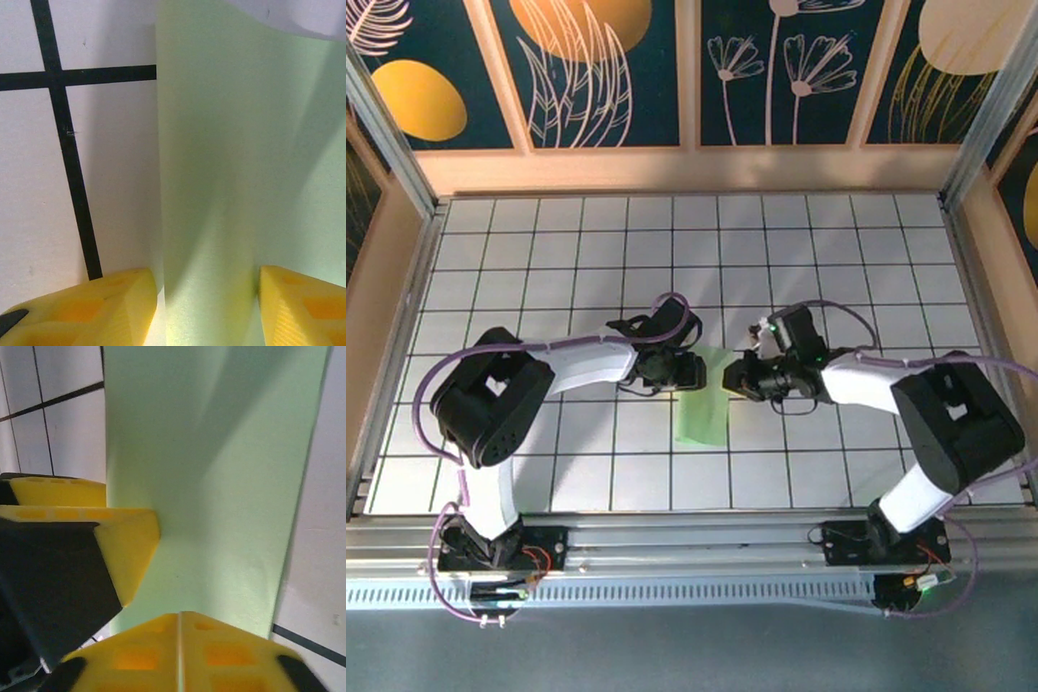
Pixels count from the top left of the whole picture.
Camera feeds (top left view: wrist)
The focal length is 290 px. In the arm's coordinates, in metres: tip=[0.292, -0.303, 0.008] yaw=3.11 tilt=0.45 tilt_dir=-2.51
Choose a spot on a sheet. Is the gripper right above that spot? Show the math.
Sheet: at (269, 180)
Spot straight below the gripper: (201, 278)
Error right in the image ≈ 0.024 m
Error up in the image ≈ 0.032 m
Image right, in the arm's axes = (cos(yaw), sin(yaw)) = (cos(3.11), sin(3.11)) = (-1.000, 0.032)
Image up, in the arm's axes = (-sin(yaw), cos(yaw)) = (-0.032, -1.000)
Move = error right × image right + error up × image up = 0.024 × (-1.000, 0.032) + 0.032 × (-0.032, -1.000) = (-0.025, -0.031) m
New position = tip + move = (0.292, -0.303) + (-0.025, -0.031) = (0.267, -0.334) m
Distance to move = √((-0.025)² + (-0.031)²) = 0.040 m
Lined up (within 0.02 m)? 0.040 ≥ 0.02, so no
